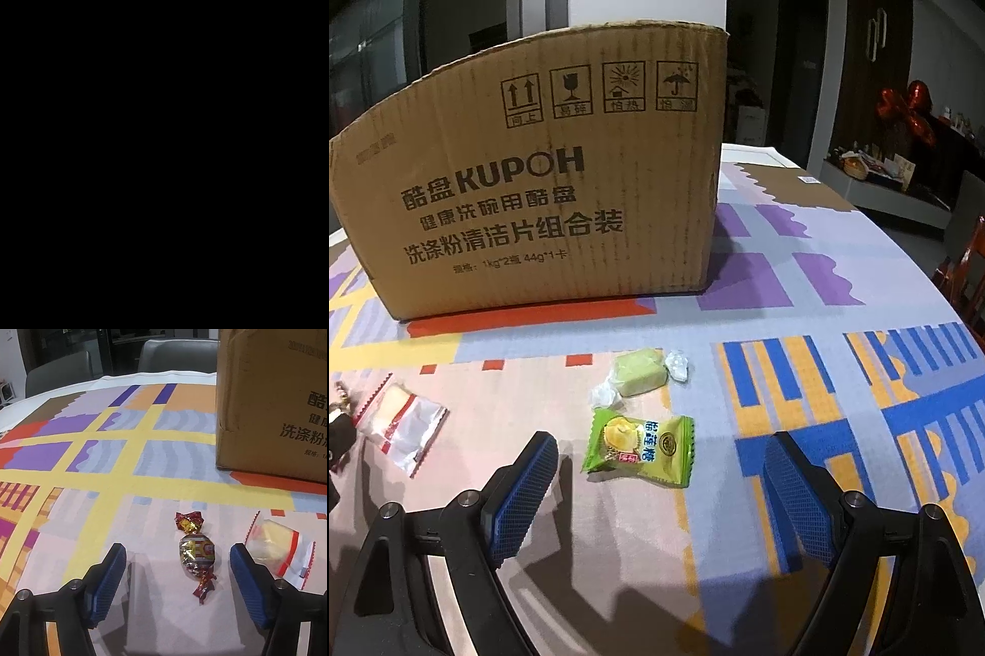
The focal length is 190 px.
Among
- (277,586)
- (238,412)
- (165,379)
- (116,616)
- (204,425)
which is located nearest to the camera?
(277,586)

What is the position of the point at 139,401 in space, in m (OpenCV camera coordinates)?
(-0.044, -0.162, 0.320)

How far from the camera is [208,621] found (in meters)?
0.095

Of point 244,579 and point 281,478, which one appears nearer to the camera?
point 244,579

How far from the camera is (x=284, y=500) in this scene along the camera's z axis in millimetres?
149

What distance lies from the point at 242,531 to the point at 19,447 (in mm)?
367

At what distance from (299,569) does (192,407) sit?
266mm

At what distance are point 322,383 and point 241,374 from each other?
0.207 ft

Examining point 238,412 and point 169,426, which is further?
point 169,426

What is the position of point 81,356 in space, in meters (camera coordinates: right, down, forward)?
(-0.331, -0.530, 0.571)

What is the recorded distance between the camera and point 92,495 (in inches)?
6.81

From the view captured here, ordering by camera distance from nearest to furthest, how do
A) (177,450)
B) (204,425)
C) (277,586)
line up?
1. (277,586)
2. (177,450)
3. (204,425)

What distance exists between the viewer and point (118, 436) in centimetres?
23.7

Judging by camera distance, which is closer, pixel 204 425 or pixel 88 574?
pixel 88 574

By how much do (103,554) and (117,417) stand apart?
22.4 cm

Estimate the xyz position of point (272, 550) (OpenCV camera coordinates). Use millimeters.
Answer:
(73, 39, 110)

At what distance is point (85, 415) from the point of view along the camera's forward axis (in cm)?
31.2

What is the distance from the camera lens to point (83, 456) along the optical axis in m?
0.218

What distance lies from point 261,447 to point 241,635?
0.470 ft

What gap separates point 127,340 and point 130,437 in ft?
10.697

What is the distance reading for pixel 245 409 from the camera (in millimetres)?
125

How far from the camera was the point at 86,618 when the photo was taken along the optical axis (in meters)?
0.058

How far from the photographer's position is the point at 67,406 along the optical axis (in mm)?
368
